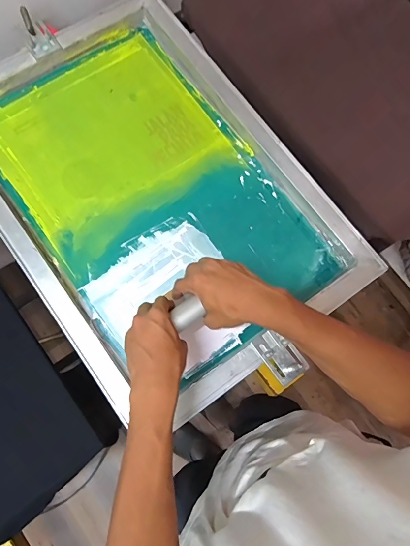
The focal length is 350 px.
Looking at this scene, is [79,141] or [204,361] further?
[79,141]

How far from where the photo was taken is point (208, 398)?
0.48 meters

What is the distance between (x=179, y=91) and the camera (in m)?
0.67

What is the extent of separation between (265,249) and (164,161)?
230 mm

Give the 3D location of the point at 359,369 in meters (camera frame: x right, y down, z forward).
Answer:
(0.162, 0.104, 0.369)

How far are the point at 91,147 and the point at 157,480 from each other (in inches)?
21.20

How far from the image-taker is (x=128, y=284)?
547 mm

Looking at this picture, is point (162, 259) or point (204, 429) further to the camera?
point (204, 429)

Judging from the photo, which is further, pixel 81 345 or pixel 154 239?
pixel 154 239

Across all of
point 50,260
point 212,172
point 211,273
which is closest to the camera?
point 211,273

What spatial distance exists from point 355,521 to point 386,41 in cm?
86.2

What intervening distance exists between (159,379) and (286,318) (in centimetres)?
15.2

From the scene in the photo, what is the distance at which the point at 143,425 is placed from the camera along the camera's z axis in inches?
12.87

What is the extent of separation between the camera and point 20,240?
52.6 centimetres

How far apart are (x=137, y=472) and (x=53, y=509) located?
112.5 cm

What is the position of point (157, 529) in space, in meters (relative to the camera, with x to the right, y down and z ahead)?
(-0.043, 0.231, 0.286)

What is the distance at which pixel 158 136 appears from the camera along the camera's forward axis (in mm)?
639

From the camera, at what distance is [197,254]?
0.58 meters

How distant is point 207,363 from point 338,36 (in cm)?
71.0

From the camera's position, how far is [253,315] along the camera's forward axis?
0.39 m

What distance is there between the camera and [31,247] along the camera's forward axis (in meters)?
0.52

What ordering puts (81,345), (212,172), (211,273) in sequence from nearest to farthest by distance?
(211,273), (81,345), (212,172)

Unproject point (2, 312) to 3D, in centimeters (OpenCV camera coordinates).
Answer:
(-37.3, 7.3, 61.5)
